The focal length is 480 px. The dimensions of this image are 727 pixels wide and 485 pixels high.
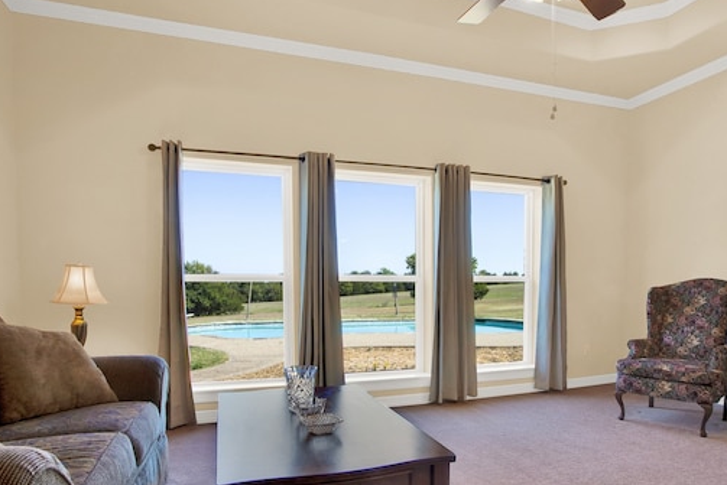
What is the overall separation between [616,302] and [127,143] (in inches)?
195

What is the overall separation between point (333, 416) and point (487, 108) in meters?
3.57

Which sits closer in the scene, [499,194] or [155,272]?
[155,272]

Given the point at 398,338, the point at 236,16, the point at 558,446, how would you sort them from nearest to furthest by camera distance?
the point at 558,446 < the point at 236,16 < the point at 398,338

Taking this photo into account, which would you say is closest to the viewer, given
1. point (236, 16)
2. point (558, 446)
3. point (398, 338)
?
point (558, 446)

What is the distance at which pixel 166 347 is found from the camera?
3.64 meters

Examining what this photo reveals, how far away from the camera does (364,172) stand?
4333 millimetres

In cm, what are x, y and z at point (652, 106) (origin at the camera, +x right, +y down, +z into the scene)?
(307, -145, 493)

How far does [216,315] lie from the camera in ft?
13.4

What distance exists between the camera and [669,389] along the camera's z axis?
3409 millimetres

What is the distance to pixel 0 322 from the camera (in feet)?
8.20

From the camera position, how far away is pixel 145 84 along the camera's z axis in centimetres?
386

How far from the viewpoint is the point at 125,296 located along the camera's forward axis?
3.74 meters

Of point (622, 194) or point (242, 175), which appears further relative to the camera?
point (622, 194)

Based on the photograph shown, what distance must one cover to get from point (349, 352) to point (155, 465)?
7.20 ft

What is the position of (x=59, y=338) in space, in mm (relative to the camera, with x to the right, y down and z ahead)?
(-1527, 490, 2502)

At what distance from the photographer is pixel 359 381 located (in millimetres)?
4196

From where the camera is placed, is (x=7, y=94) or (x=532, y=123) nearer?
(x=7, y=94)

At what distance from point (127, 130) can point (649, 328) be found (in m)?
4.62

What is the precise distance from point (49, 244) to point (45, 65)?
1.30 metres

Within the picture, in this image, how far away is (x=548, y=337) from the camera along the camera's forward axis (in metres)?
4.60

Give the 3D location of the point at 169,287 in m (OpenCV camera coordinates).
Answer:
(-1.44, 0.35, 3.67)

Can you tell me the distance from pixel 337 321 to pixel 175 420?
1.42 m
